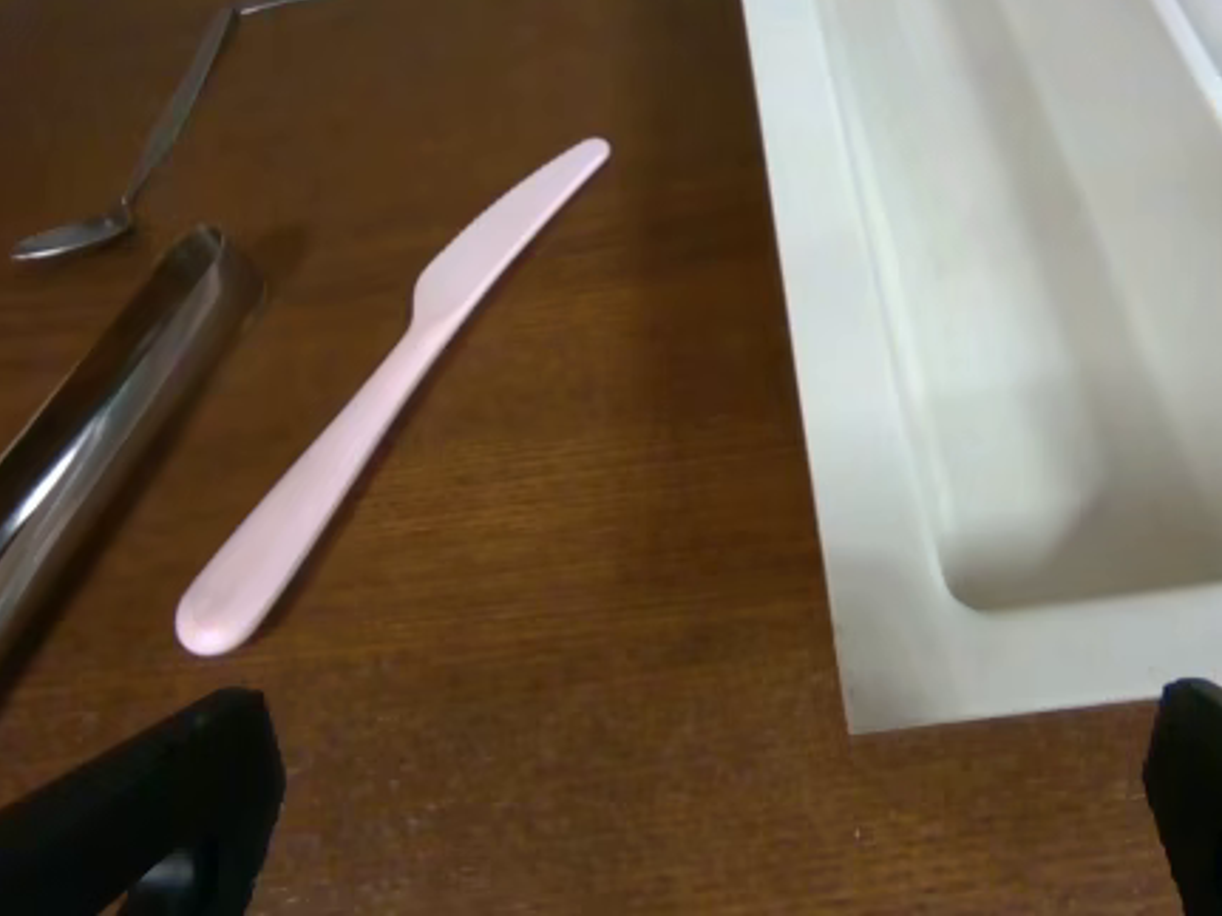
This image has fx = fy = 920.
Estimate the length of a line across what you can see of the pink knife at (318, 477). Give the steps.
Physical size ~ 16.4 cm
Opposite edges: (190, 650), (556, 159)
Size in the image = sqrt((556 - 190)**2 + (650 - 159)**2) = 612 px
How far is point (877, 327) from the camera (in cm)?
17.6
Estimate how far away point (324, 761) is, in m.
0.196
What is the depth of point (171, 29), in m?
0.357
